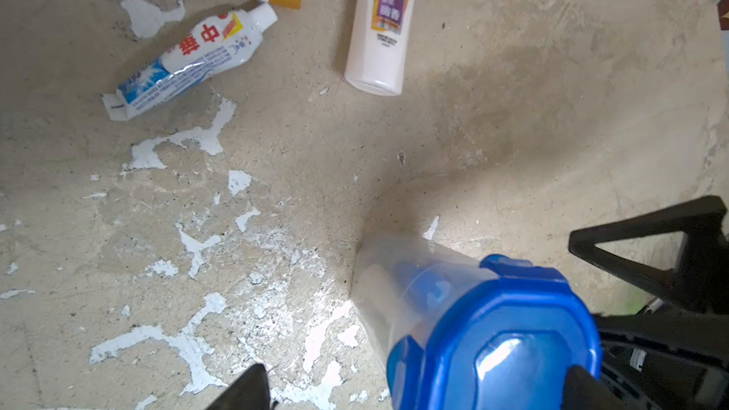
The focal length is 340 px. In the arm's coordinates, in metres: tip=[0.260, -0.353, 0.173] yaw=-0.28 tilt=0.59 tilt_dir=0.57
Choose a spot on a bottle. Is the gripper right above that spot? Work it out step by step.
Bottle: at (385, 12)
Where the gripper would land: (325, 262)
Gap right in the image ≈ 0.036 m
Gap up in the image ≈ 0.155 m
Image right, in the arm's axes = (cos(yaw), sin(yaw)) = (cos(-0.28), sin(-0.28)) = (0.961, -0.276)
Image up, in the arm's axes = (-sin(yaw), cos(yaw)) = (0.276, 0.961)
Move = gap right * image right + gap up * image up = 0.036 * (0.961, -0.276) + 0.155 * (0.276, 0.961) = (0.077, 0.139) m
New position = tip + move = (0.260, -0.353) + (0.077, 0.139) = (0.337, -0.214) m
Length of the move = sqrt(0.077^2 + 0.139^2) = 0.159 m
Lined up (within 0.02 m)? 0.159 >= 0.02, so no
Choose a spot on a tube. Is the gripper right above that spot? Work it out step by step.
Tube: at (190, 61)
Where the gripper would land: (325, 262)
Gap right in the image ≈ -0.074 m
Gap up in the image ≈ 0.116 m
Image right, in the arm's axes = (cos(yaw), sin(yaw)) = (cos(-0.28), sin(-0.28)) = (0.961, -0.276)
Image up, in the arm's axes = (-sin(yaw), cos(yaw)) = (0.276, 0.961)
Move = gap right * image right + gap up * image up = -0.074 * (0.961, -0.276) + 0.116 * (0.276, 0.961) = (-0.039, 0.132) m
New position = tip + move = (0.260, -0.353) + (-0.039, 0.132) = (0.221, -0.221) m
Length of the move = sqrt((-0.039)^2 + 0.132^2) = 0.138 m
Lined up (within 0.02 m)? 0.138 >= 0.02, so no
